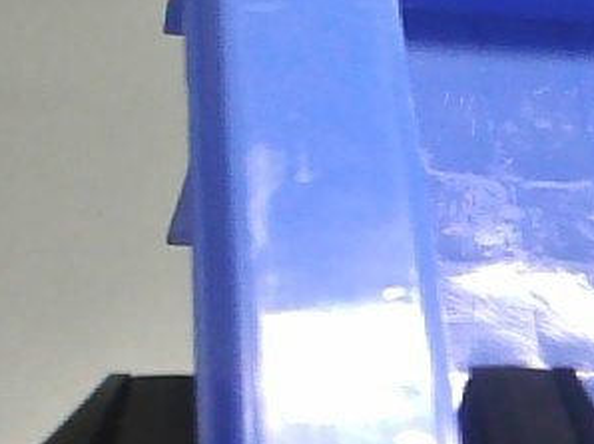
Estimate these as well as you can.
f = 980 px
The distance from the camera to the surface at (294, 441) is 0.079 meters.
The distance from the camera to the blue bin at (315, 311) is 0.084 meters.
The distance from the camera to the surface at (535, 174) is 0.305 meters.
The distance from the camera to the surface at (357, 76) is 0.093 meters.
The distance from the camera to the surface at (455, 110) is 0.310 meters.
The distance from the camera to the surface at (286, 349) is 0.082 meters.
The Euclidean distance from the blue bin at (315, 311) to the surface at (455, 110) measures 0.236 meters.
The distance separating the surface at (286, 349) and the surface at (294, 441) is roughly 0.007 meters.
